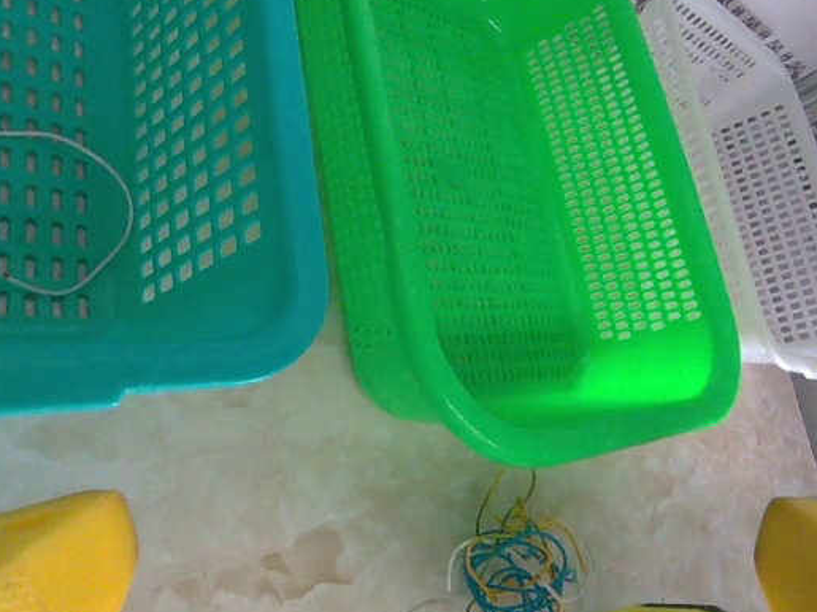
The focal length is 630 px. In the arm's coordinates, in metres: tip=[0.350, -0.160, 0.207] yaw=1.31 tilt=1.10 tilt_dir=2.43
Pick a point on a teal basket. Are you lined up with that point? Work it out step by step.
Teal basket: pixel (284, 151)
Going straight down, the gripper lands at: (99, 572)
Gap right in the image ≈ -0.001 m
Gap up in the image ≈ 0.123 m
Image right, in the arm's axes = (cos(yaw), sin(yaw)) = (cos(1.31), sin(1.31)) = (0.258, 0.966)
Image up, in the arm's axes = (-sin(yaw), cos(yaw)) = (-0.966, 0.258)
Move = gap right · image right + gap up · image up = -0.001 · (0.258, 0.966) + 0.123 · (-0.966, 0.258) = (-0.119, 0.031) m
New position = tip + move = (0.350, -0.160) + (-0.119, 0.031) = (0.231, -0.129) m
Length of the move = √((-0.119)² + 0.031²) = 0.123 m
Lined up (within 0.02 m)? 0.123 ≥ 0.02, so no
